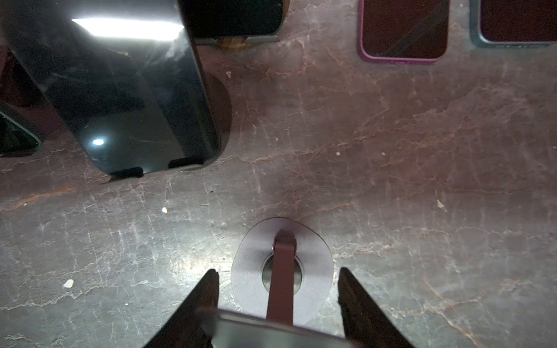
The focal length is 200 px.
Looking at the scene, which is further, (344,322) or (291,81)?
(291,81)

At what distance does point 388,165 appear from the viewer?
166 millimetres

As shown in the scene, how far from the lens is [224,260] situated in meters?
0.167

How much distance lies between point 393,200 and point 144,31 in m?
0.193

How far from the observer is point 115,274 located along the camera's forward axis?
168 millimetres

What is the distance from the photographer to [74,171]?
169mm

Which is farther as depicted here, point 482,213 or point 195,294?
point 482,213

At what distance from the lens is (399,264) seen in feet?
0.543

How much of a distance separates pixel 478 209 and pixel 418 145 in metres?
0.071

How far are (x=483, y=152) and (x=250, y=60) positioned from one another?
21.1 centimetres

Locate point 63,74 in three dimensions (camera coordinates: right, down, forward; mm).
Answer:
(-92, -38, 85)

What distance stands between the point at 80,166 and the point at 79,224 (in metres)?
0.048

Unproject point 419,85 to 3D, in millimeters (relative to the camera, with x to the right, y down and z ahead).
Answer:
(123, -67, 167)

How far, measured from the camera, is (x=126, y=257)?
168 mm

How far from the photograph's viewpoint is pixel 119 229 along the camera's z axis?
0.168 m

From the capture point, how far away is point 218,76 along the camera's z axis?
168mm

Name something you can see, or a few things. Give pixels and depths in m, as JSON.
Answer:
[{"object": "phone stand", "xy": [316, 270], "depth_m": 0.165}]

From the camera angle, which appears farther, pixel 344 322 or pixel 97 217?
pixel 97 217
